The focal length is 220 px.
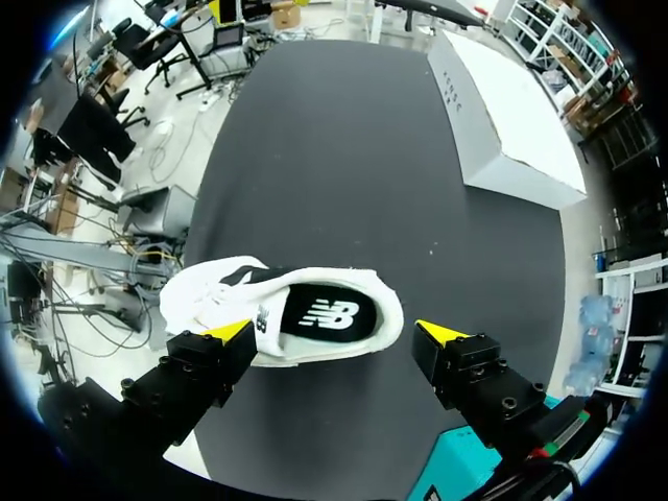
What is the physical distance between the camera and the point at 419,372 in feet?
0.810

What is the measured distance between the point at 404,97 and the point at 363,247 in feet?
0.964

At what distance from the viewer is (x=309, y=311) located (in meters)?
0.219

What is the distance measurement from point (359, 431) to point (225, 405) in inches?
7.85

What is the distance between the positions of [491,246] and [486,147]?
0.483 feet

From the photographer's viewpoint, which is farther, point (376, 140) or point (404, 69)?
point (404, 69)

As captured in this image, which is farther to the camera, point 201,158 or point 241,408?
point 201,158

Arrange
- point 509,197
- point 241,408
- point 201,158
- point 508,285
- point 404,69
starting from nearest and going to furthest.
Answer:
point 241,408 → point 508,285 → point 509,197 → point 404,69 → point 201,158

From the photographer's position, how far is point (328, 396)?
242 mm

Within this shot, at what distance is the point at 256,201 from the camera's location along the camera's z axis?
28.6cm

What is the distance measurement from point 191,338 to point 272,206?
23.9 cm

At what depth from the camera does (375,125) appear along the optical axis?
0.310 metres

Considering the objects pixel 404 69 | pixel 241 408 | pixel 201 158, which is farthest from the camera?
pixel 201 158

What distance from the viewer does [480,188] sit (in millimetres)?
293

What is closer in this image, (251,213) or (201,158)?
(251,213)

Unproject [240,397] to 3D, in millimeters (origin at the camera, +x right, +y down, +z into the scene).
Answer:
(-135, 215, 239)

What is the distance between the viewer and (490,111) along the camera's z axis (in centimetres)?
20.7

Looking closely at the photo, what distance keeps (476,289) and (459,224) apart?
0.097 metres

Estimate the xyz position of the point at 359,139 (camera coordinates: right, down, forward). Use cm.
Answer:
(3.6, -16.1, 30.5)

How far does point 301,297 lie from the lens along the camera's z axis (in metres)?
0.223

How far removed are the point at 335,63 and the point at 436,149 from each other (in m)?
0.283

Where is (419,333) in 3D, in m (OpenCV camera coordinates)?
(0.041, 0.043, 0.097)

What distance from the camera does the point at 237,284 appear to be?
19.4cm
